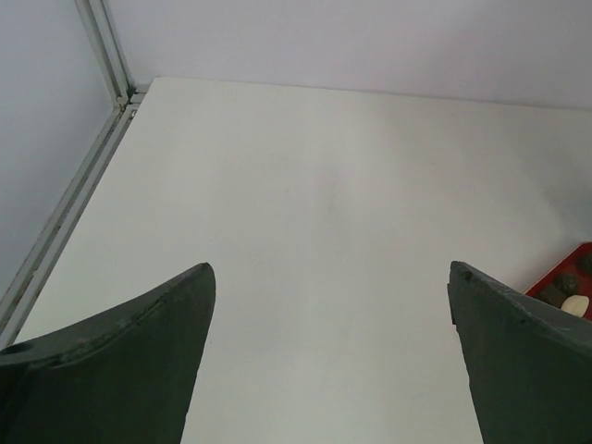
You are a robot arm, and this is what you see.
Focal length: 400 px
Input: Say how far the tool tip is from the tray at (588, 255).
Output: 449mm.
